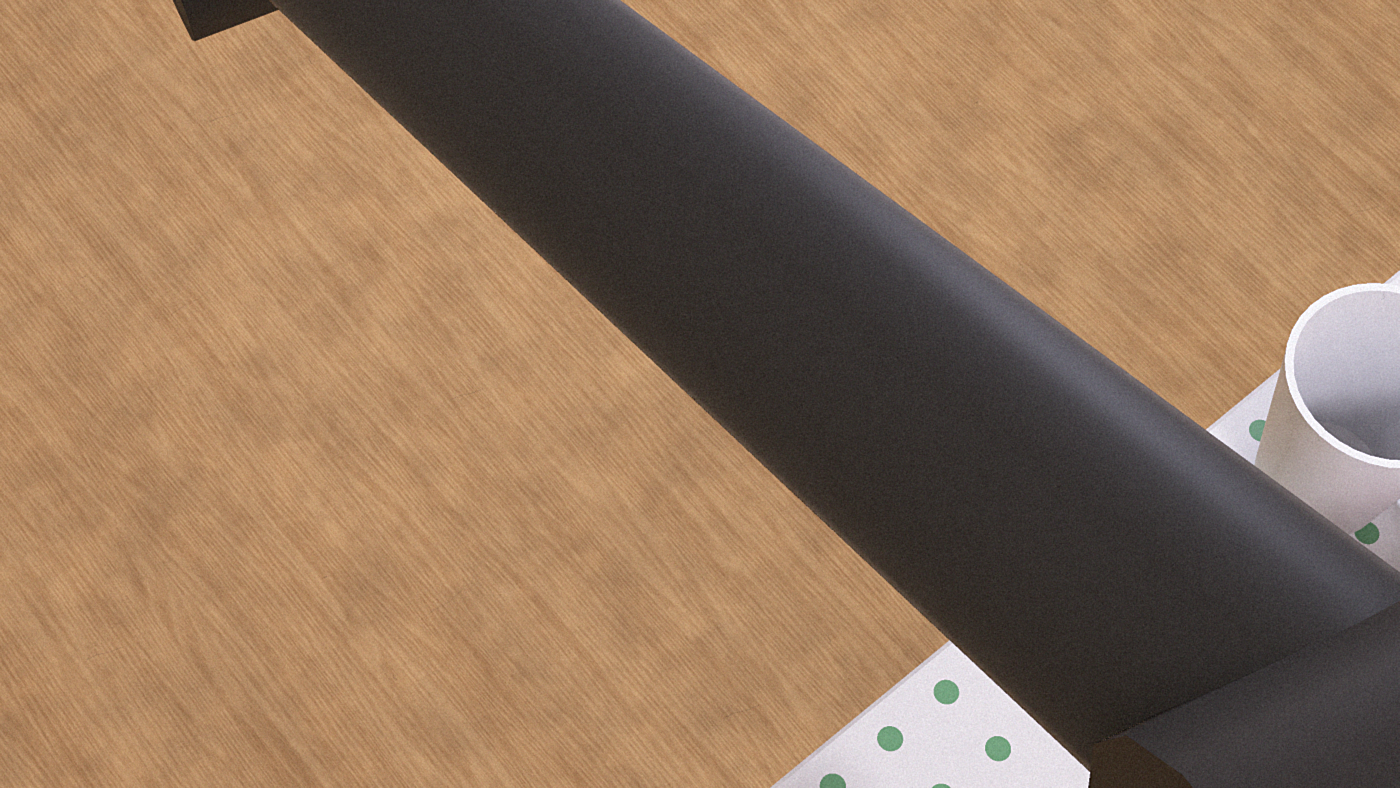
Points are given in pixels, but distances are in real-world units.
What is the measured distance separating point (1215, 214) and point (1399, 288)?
1.202 m

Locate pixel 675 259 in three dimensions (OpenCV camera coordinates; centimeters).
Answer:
(-0.5, -2.6, 41.2)

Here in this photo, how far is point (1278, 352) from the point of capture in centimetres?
191.3

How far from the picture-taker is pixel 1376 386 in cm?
84.6

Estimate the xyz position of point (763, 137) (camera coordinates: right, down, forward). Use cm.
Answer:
(1.3, -5.1, 42.5)

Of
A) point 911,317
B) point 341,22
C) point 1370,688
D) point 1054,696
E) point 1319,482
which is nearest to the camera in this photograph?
point 1370,688

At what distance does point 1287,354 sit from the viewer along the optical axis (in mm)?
787

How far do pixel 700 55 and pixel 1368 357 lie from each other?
4.202 feet

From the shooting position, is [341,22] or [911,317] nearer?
[911,317]

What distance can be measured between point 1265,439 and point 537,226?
0.465m

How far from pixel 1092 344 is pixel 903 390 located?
158.2 cm

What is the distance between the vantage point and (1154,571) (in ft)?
1.068

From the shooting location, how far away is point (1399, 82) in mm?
2040

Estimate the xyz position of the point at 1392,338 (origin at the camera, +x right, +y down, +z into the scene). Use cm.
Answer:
(26.7, -2.1, 82.1)

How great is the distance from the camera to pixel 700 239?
409 mm

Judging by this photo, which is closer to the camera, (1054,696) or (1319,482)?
(1054,696)

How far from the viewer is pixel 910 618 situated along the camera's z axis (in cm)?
180.1

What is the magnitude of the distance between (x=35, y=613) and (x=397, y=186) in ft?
1.658

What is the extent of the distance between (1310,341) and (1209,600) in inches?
20.64

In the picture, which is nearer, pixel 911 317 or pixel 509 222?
pixel 911 317

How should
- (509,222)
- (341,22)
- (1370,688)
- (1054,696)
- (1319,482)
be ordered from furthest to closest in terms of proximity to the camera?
(1319,482) → (341,22) → (509,222) → (1054,696) → (1370,688)

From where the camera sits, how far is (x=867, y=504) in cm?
36.9

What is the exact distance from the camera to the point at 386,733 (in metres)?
1.755
